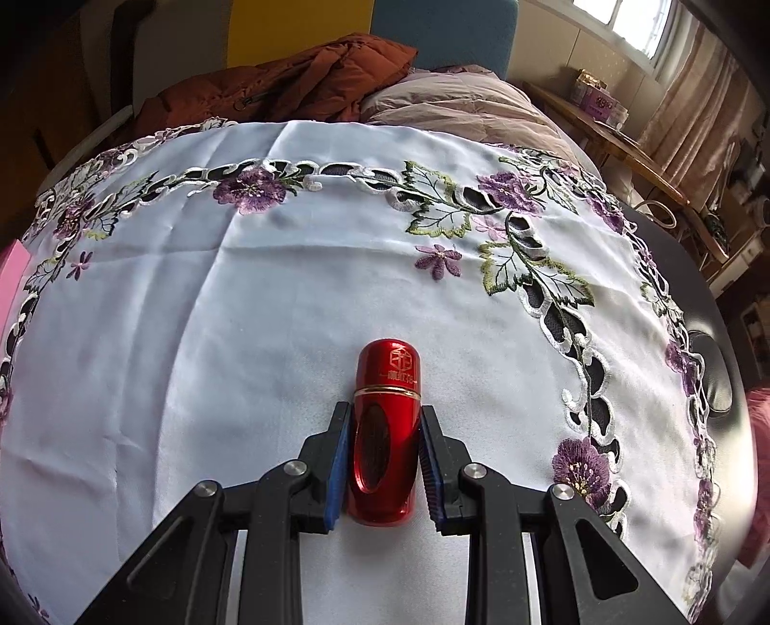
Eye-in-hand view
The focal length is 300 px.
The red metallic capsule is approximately 1 inch in width.
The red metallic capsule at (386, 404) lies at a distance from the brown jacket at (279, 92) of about 22 inches.
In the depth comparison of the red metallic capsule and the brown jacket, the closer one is the red metallic capsule.
